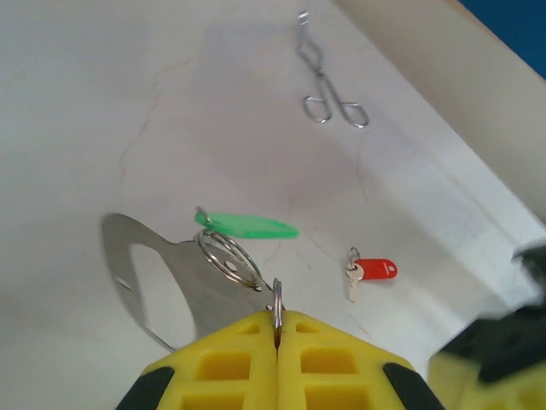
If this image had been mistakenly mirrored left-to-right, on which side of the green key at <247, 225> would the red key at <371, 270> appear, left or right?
Left
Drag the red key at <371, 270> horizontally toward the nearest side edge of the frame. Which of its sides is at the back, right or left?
Left
